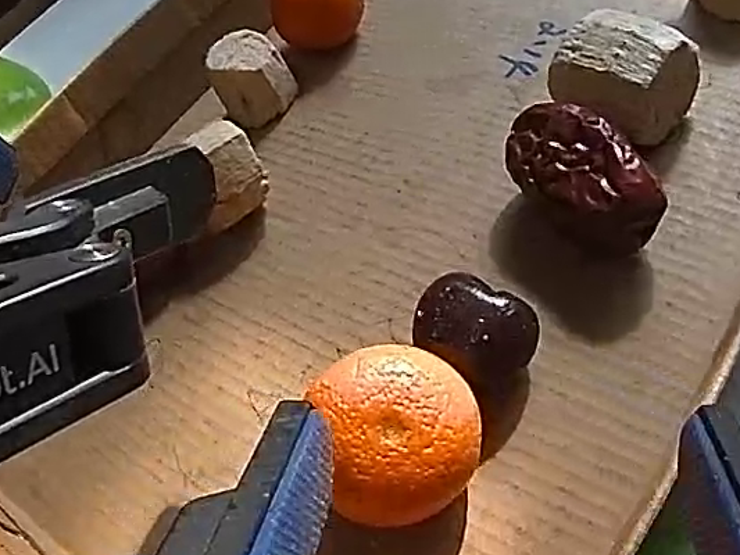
If pixel rows were numbered from the bottom of the photo upward, which of the orange at (396, 436) or the dark plum would sit on a lower-numbered row? The orange.
Scanning the photo from top to bottom, which of the dark plum or the orange at (396, 436) would you reach last? The orange.
